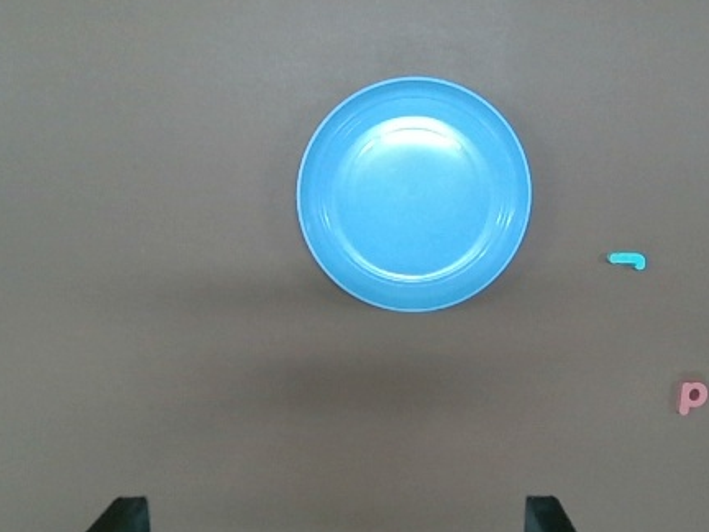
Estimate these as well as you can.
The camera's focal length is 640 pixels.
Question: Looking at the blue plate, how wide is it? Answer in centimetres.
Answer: Around 19.7 cm

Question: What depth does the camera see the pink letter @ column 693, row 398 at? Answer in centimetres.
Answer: Around 59.4 cm

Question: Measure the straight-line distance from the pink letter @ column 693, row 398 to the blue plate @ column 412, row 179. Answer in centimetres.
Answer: Around 33.5 cm

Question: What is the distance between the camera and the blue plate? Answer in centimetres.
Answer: Around 54.7 cm

